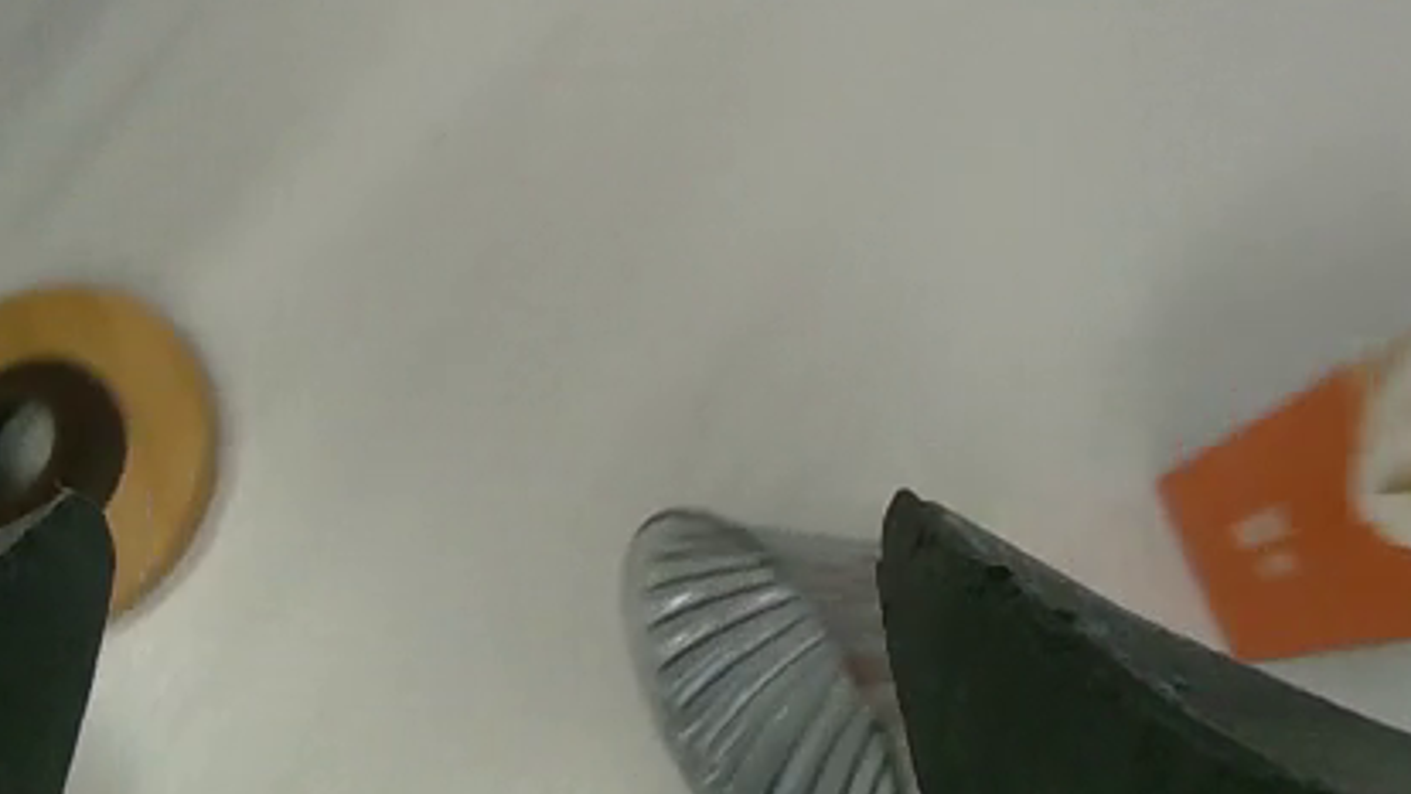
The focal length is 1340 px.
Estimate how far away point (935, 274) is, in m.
0.413
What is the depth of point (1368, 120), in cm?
40.5
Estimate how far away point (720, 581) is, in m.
0.394
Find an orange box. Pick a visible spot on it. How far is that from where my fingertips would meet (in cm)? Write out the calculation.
Where the fingertips would meet: at (494, 530), depth ≈ 14.9 cm
Orange box: at (1296, 574), depth ≈ 30.4 cm
Forward = object depth − fingertip depth = 30.4 − 14.9 = 15.5 cm
Right of the fingertips ≈ 18.0 cm
Down from the fingertips ≈ 3.2 cm
Total distance = √(forward² + right² + down²) = √(15.5² + 18.0² + 3.2²) = 24.0 cm
